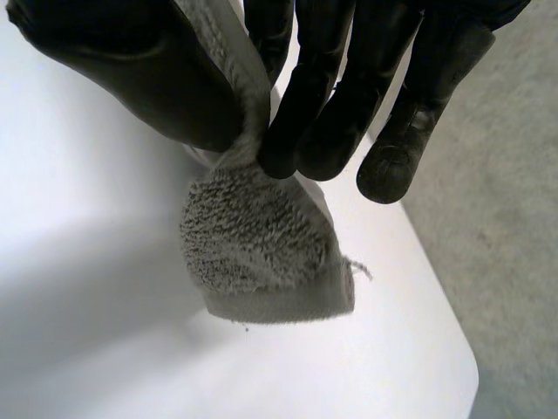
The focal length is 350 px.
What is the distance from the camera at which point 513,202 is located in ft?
1.872

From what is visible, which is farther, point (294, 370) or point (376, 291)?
point (376, 291)

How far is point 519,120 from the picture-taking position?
1.795 feet

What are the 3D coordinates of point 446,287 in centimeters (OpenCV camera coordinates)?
(33.1, 15.7, 66.2)

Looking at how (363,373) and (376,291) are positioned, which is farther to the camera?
(376,291)

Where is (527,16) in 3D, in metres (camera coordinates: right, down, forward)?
(0.384, -0.290, 0.520)

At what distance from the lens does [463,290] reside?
644mm

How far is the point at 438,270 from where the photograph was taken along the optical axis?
666 millimetres

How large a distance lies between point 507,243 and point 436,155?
0.633 ft

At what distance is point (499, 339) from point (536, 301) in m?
0.099

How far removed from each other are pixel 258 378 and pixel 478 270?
1.632 feet

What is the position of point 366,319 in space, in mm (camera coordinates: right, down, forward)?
(119, 149, 451)

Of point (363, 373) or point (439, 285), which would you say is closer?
point (363, 373)

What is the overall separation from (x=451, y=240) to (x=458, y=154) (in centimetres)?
16.1

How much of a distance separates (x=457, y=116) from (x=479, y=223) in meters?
0.193

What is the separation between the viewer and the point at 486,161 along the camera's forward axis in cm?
58.5

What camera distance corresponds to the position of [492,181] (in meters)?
0.584

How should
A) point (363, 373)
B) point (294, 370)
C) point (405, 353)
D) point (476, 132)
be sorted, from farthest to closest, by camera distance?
point (476, 132), point (405, 353), point (363, 373), point (294, 370)

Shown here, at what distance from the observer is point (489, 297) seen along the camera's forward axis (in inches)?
24.29

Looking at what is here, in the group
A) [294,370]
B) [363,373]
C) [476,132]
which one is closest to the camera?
[294,370]

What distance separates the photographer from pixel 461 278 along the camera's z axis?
643 mm

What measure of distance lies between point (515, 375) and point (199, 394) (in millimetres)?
619

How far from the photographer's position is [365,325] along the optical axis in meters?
0.445
